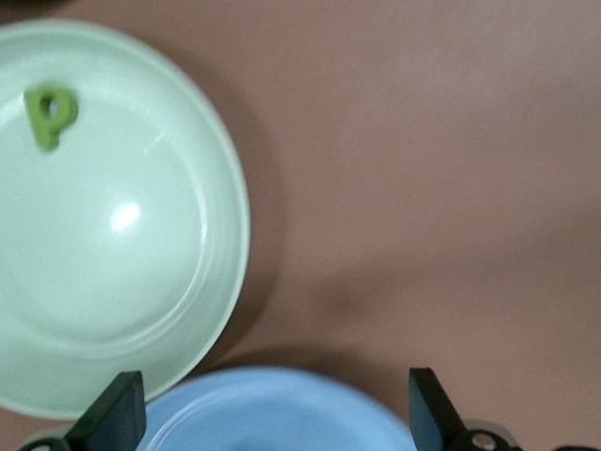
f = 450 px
The z-distance from the camera to the surface at <356, 414> is 24cm.
The z-distance from the camera to the surface at <569, 436> is 24cm.
The z-distance from the camera to the surface at <254, 91> is 24cm.
The z-distance from the camera to the surface at <148, 77> is 23cm.
The z-distance from the camera to the surface at <216, 162> is 23cm.
